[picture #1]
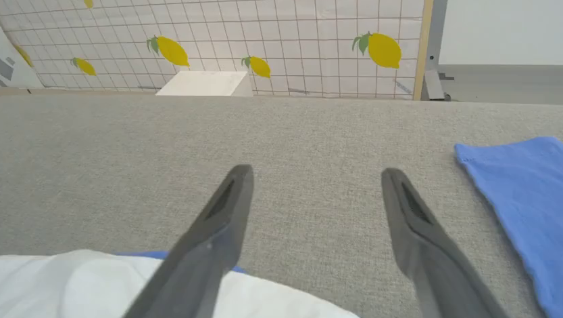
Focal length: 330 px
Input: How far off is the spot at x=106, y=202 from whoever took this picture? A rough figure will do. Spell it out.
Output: Eleven inches.
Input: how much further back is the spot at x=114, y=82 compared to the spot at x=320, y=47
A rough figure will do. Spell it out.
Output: Eleven inches.
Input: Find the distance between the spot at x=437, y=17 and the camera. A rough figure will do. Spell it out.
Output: Thirty-four inches.
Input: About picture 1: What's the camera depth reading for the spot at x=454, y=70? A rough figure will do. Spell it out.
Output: Thirty-eight inches.
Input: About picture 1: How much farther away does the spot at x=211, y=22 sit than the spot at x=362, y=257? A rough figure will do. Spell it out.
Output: Twenty-six inches.
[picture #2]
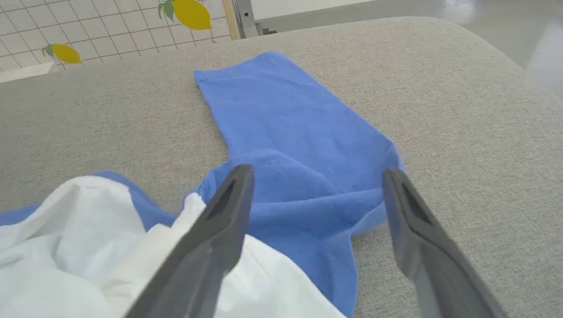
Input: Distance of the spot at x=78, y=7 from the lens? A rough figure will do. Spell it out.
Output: Thirty-one inches.
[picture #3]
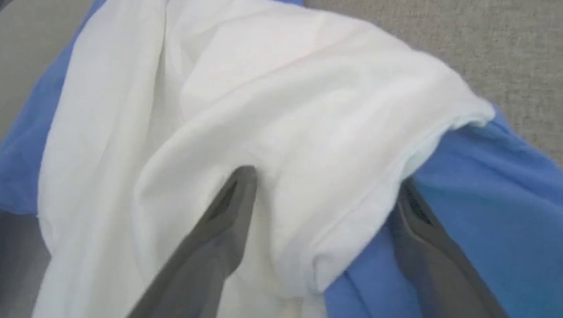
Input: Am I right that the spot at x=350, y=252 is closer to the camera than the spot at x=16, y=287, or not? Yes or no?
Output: Yes.
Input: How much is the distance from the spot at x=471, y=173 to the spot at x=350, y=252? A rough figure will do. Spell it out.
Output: Two inches.
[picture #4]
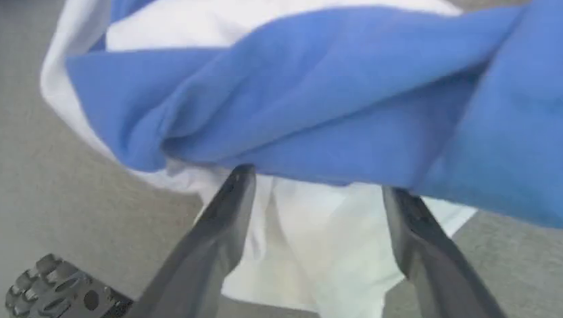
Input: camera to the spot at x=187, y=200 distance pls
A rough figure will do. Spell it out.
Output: Seven inches.
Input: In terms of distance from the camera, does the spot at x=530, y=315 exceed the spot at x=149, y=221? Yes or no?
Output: No.
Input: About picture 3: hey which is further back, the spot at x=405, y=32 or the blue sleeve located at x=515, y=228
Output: The spot at x=405, y=32.
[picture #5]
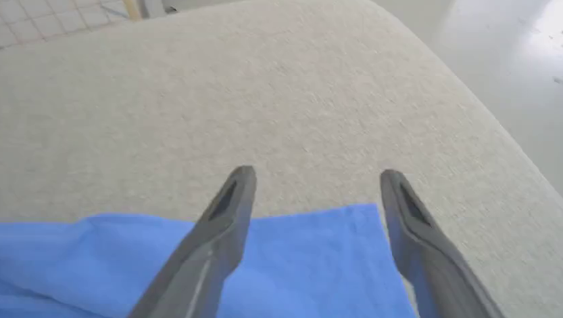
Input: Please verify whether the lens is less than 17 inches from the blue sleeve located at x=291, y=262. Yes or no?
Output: Yes.
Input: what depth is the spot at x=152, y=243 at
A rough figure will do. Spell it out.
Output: Eight inches.
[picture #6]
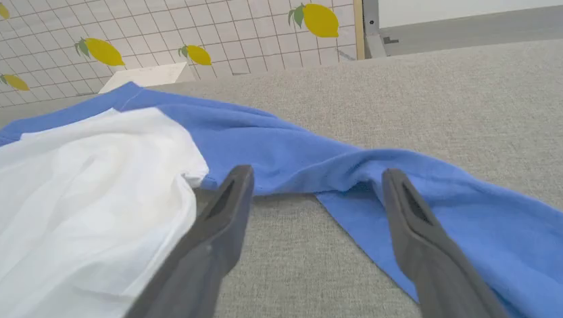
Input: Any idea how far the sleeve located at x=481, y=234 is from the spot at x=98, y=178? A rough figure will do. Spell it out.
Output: Ten inches.
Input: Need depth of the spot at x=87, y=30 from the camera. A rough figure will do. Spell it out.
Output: Thirty-five inches.
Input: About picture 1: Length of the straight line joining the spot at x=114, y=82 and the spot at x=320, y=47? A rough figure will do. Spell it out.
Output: Twenty-eight inches.
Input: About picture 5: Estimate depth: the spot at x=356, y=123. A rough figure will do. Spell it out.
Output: Eleven inches.
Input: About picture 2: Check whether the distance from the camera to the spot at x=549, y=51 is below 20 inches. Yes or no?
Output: No.
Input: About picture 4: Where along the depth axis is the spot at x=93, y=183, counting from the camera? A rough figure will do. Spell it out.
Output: Eight inches.
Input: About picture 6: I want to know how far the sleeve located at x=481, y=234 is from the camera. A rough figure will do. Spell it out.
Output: Seven inches.
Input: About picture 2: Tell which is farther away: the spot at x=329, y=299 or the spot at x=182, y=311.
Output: The spot at x=329, y=299.
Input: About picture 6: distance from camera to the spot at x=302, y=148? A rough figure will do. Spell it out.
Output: Nine inches.
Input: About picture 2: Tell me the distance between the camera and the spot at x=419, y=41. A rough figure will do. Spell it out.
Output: Fifteen inches.
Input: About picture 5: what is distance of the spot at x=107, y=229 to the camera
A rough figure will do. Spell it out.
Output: Nine inches.
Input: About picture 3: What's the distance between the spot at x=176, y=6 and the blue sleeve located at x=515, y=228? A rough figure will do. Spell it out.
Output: Seven inches.
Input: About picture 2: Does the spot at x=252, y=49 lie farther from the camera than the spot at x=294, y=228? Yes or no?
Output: Yes.
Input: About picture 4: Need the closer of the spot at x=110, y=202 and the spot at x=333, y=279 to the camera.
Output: The spot at x=333, y=279.
